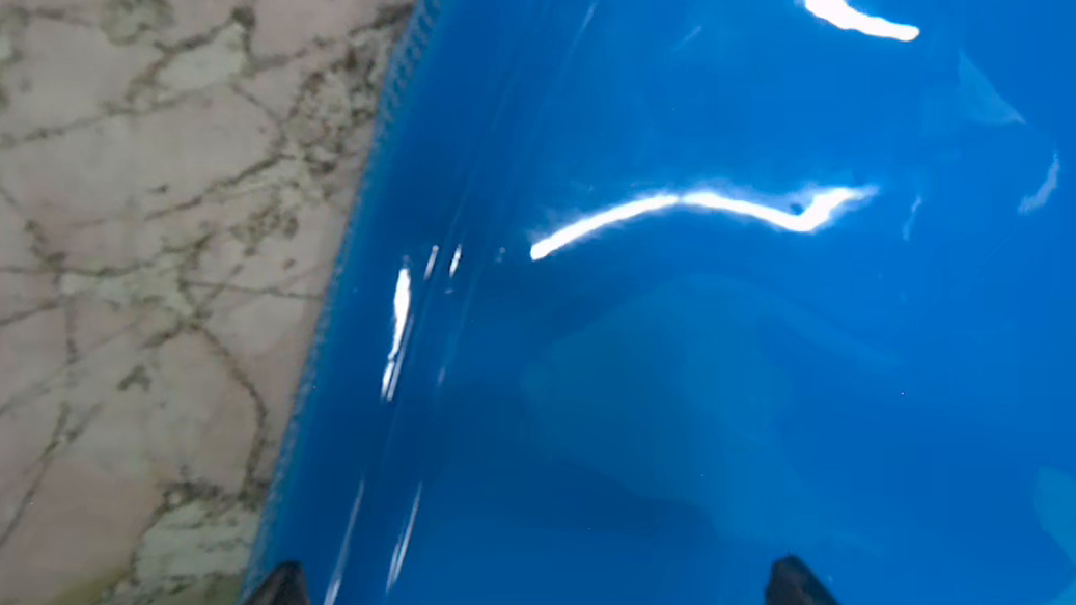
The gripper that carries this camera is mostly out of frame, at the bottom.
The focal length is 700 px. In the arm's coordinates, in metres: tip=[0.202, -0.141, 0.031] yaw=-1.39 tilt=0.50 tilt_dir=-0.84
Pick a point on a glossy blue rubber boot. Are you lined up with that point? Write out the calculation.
Glossy blue rubber boot: pixel (849, 247)
Spot straight below the gripper: (491, 522)
Offset right in the picture ~ 0.061 m
Offset up in the picture ~ 0.039 m
Picture right, in the arm's axes = (cos(yaw), sin(yaw)) = (cos(-1.39), sin(-1.39)) = (0.180, -0.984)
Picture up, in the arm's axes = (-sin(yaw), cos(yaw)) = (0.984, 0.180)
Move = offset right * picture right + offset up * picture up = 0.061 * (0.180, -0.984) + 0.039 * (0.984, 0.180) = (0.049, -0.053) m
Target = tip + move = (0.202, -0.141) + (0.049, -0.053) = (0.251, -0.194) m
Distance to move = sqrt(0.049**2 + (-0.053)**2) = 0.072 m
Lined up (within 0.02 m)? 0.072 >= 0.02, so no
